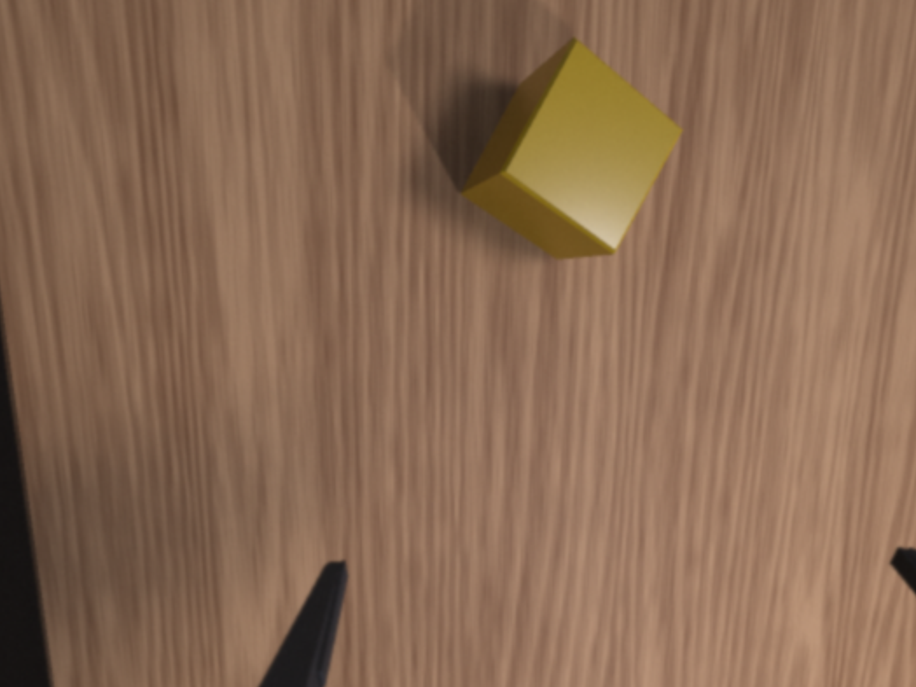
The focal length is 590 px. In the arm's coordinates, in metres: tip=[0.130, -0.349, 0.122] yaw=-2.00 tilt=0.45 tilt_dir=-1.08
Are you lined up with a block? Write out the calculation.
Block: pixel (572, 156)
Where the gripper would land: (435, 405)
Gap right in the image ≈ 0.035 m
Gap up in the image ≈ 0.085 m
Image right, in the arm's axes = (cos(yaw), sin(yaw)) = (cos(-2.00), sin(-2.00)) = (-0.416, -0.909)
Image up, in the arm's axes = (-sin(yaw), cos(yaw)) = (0.909, -0.416)
Move = gap right × image right + gap up × image up = 0.035 × (-0.416, -0.909) + 0.085 × (0.909, -0.416) = (0.063, -0.067) m
Goal = tip + move = (0.130, -0.349) + (0.063, -0.067) = (0.193, -0.416) m
Length of the move = √(0.063² + (-0.067)²) = 0.092 m
Lined up (within 0.02 m)? 0.092 ≥ 0.02, so no
